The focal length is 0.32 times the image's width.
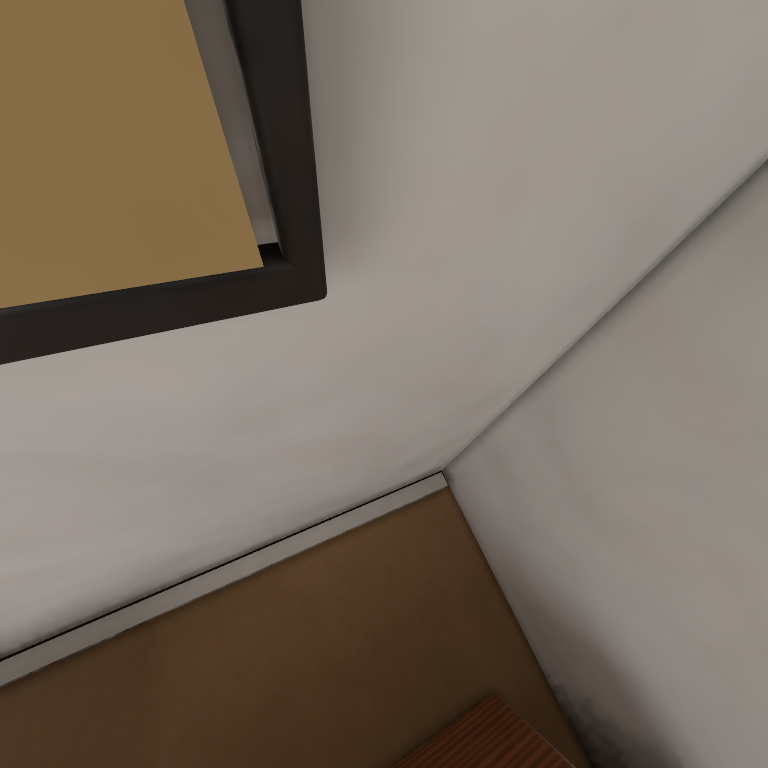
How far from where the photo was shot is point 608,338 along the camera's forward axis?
0.567m

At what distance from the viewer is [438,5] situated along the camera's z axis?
13.3 centimetres

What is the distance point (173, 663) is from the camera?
3.535 ft

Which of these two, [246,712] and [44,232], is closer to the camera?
[44,232]

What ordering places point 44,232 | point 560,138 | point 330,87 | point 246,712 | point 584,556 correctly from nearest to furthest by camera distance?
point 44,232 → point 330,87 → point 560,138 → point 584,556 → point 246,712

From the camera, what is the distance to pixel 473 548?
1384 millimetres

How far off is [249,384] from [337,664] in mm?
1385

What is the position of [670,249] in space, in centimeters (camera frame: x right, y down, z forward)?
(44.7, -21.0, 43.8)

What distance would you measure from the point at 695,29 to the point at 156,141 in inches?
13.26

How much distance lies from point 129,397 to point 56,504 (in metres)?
0.245

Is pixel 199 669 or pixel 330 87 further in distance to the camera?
pixel 199 669

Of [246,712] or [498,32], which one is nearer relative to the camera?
[498,32]

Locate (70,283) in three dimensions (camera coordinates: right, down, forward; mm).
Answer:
(-104, -33, 94)

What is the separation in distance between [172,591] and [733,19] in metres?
1.783

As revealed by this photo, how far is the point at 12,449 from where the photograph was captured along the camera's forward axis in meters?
0.252

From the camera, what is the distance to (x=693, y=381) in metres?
0.464

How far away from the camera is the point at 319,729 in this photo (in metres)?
1.027

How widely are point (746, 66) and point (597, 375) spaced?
48.2cm

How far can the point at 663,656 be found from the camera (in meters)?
0.652

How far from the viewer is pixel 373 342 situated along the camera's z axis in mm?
333

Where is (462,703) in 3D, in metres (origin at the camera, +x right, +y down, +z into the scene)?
(0.307, 1.250, 1.099)

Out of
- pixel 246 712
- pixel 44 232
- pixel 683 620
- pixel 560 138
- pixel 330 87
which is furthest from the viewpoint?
pixel 246 712

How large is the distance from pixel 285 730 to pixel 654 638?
1.243 m
